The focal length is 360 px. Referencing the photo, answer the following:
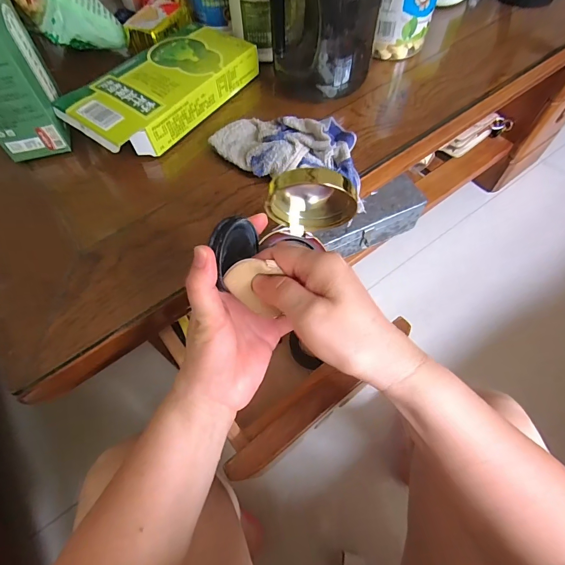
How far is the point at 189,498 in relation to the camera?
25.7 cm

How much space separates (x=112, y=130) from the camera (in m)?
0.385

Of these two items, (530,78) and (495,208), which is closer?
(530,78)

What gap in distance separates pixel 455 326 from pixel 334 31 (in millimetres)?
776

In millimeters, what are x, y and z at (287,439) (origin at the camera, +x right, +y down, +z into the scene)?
(4, 149, 338)

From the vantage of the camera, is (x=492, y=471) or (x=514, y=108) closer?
(x=492, y=471)

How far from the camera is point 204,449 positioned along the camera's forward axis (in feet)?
0.866

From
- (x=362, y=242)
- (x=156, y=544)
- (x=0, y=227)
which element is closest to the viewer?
(x=156, y=544)

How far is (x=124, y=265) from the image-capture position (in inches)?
13.97

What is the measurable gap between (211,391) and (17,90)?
0.361 metres

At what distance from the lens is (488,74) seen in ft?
2.237

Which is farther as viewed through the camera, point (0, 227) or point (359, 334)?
point (0, 227)

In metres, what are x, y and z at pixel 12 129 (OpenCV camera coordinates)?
(-0.294, -0.166, 0.388)

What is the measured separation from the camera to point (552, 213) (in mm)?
1025

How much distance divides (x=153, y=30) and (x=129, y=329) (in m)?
0.399

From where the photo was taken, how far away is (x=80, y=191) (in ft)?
1.376

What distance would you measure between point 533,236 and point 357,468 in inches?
32.38

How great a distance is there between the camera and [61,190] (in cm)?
41.9

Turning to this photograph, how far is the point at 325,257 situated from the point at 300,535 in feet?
2.218

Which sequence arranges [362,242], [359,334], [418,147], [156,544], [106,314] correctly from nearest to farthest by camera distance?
[359,334], [156,544], [106,314], [418,147], [362,242]

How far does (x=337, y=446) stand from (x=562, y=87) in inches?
35.17

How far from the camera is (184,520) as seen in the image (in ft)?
0.837

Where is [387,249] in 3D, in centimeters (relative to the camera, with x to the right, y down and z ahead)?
(28.7, -9.0, 97.6)
